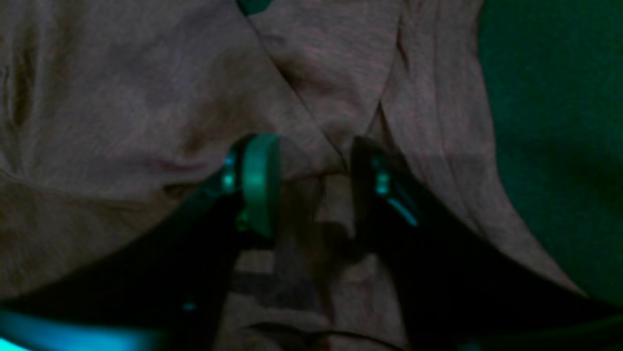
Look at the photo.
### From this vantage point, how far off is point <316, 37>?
0.114 meters.

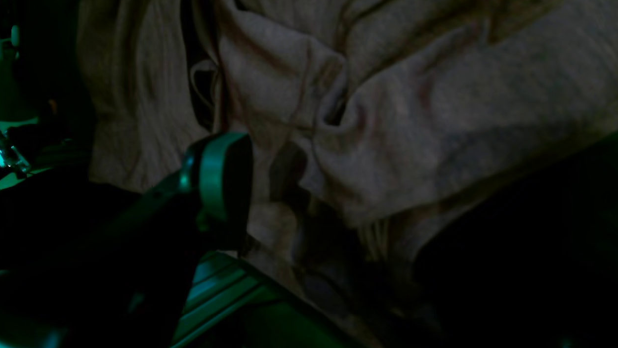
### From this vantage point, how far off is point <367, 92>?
0.096 meters.

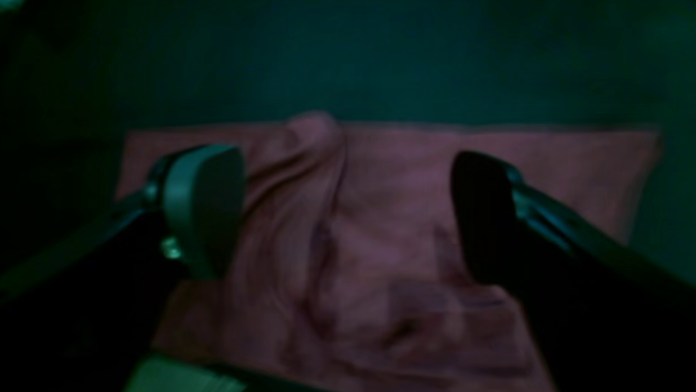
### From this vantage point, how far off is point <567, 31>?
0.229 meters.

